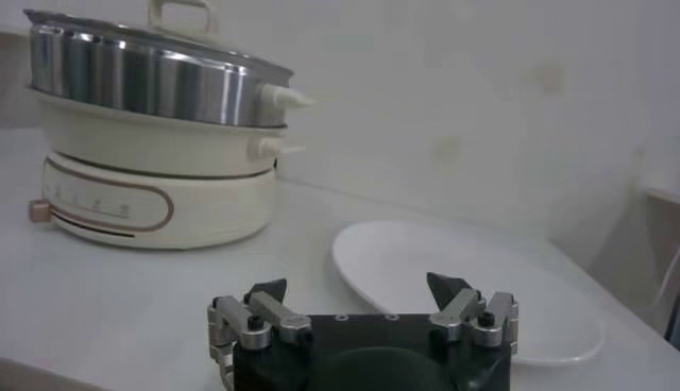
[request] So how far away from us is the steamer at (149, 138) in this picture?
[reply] Approx. 0.347m
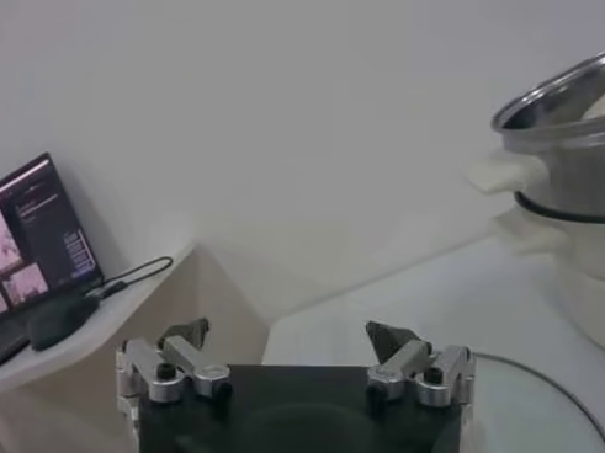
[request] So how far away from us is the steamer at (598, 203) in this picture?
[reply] Approx. 0.291m
